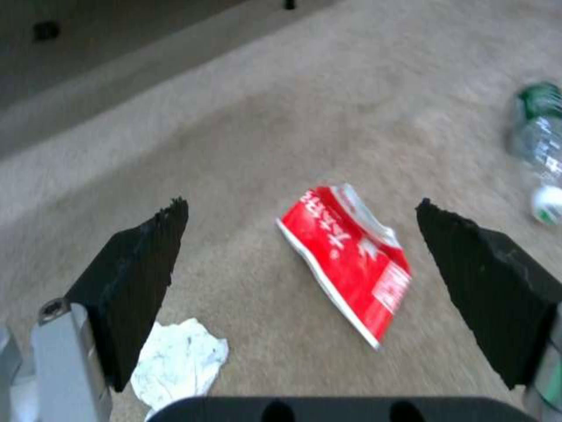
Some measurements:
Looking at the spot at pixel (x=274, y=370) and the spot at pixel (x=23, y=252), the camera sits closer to the spot at pixel (x=274, y=370).
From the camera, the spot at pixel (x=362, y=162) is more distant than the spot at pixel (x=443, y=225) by 316 millimeters.
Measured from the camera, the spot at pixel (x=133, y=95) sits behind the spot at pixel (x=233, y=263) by 189 millimeters.
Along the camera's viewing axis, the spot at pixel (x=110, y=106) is 550 millimeters out.
